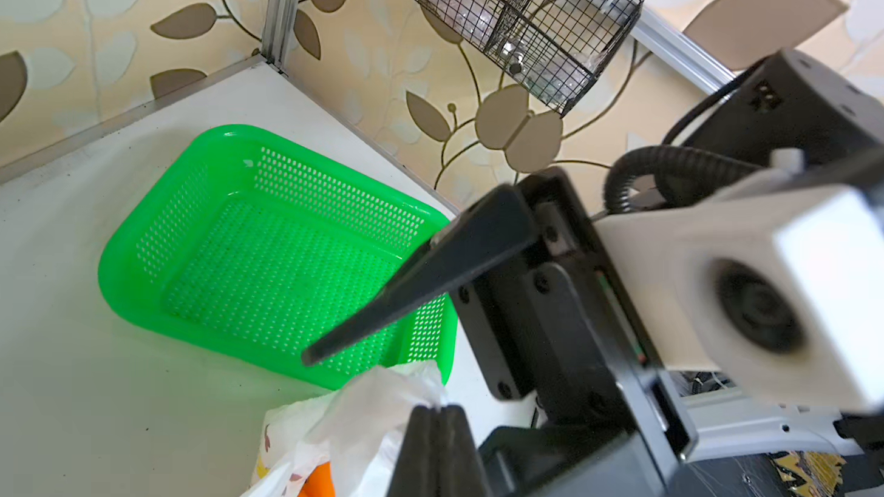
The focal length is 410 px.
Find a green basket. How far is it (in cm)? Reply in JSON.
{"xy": [265, 238], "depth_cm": 55.8}
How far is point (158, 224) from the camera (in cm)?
43.9
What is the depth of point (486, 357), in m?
0.17
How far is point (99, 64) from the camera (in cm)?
51.3
